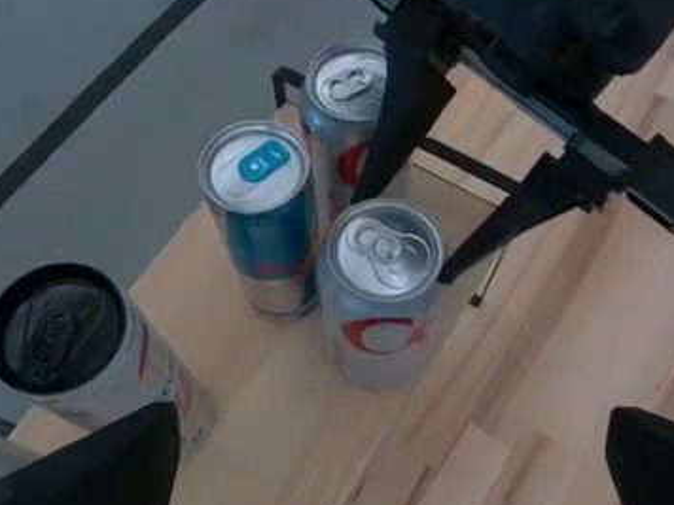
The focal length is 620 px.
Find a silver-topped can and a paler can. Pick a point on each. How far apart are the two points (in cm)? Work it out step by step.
Silver-topped can: pixel (347, 70), depth: about 31.8 cm
Paler can: pixel (381, 252), depth: about 29.5 cm
Offset in the image plane: about 9.9 cm
Depth offset = 31.8 - 29.5 = 2.3 cm
Straight-line distance = sqrt(offset in the image plane^2 + depth offset^2) = sqrt(9.9^2 + 2.3^2) = 10.2 cm
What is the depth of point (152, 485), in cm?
9.3
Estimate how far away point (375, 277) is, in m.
0.290
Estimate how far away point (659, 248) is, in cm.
58.3
